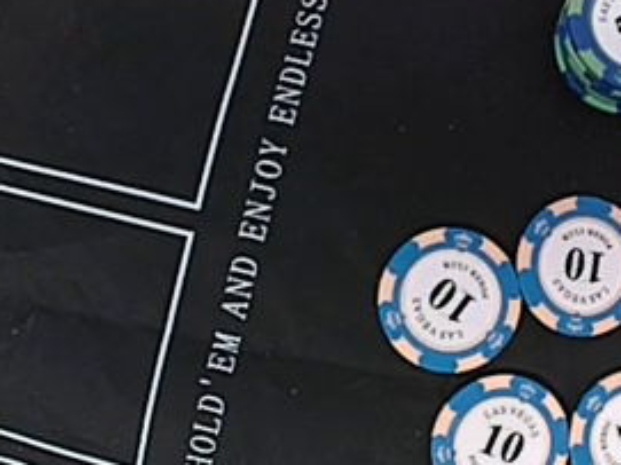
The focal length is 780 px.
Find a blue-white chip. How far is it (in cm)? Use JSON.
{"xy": [498, 447], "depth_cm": 21.2}
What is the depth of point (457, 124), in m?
0.22
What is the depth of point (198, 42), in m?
0.21
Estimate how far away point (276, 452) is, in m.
0.21
